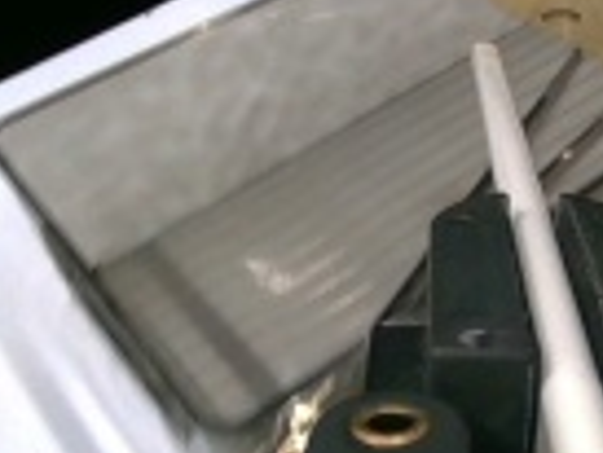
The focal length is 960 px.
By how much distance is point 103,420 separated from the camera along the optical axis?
32.9cm

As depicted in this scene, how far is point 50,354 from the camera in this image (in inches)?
13.92

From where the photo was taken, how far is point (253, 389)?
0.324m

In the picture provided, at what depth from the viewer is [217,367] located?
333mm

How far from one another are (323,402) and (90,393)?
132mm

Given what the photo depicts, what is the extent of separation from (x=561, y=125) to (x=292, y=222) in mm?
117

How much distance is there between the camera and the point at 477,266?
89 mm

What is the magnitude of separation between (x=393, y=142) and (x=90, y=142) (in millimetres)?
121

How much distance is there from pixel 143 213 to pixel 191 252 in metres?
0.024

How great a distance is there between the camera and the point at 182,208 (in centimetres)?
38.2

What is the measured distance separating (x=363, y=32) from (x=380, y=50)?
0.014m

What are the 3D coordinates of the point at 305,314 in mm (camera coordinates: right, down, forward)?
(3, 31, 341)

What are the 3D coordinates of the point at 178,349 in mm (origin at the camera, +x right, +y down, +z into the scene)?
(-41, 42, 341)

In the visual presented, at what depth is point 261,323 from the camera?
1.121ft

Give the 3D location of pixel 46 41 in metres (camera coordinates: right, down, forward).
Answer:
(-0.231, -0.172, 0.921)

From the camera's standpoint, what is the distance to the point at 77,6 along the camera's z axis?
3.060 feet

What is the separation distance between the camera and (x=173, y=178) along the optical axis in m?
0.373
